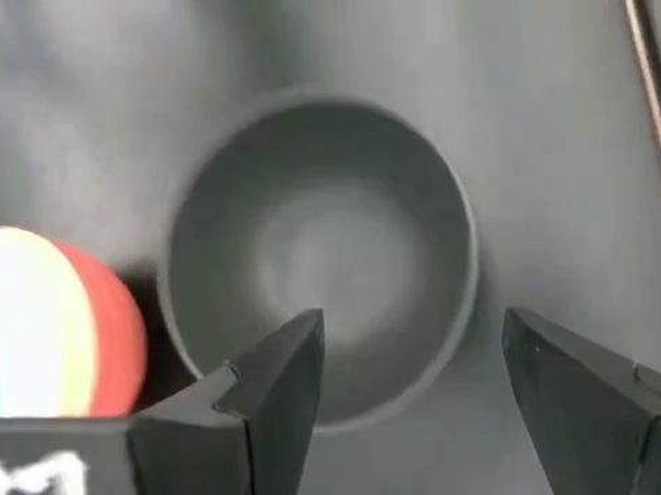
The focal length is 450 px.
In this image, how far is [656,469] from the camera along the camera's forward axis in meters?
0.054

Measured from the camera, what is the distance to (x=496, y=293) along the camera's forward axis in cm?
23.4

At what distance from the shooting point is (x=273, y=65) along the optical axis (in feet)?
0.987

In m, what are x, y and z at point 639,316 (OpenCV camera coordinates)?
(0.153, 0.035, 0.209)

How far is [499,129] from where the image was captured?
0.245 m

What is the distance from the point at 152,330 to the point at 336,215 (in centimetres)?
14.6

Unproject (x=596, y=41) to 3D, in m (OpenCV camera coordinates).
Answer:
(0.145, -0.113, 0.232)

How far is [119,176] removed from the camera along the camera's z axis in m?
0.333

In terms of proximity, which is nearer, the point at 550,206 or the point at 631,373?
the point at 631,373

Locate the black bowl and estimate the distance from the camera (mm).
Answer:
[327, 288], 267 mm

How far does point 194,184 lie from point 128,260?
122 mm

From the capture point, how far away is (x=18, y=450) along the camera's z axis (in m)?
0.038

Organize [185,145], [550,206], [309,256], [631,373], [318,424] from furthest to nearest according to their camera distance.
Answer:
[185,145], [309,256], [550,206], [318,424], [631,373]

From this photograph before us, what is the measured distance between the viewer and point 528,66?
0.244 metres

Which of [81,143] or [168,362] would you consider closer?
[168,362]

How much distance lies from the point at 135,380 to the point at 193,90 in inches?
7.69

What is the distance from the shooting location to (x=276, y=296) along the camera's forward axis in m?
0.273

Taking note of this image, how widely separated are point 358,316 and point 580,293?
0.119 metres
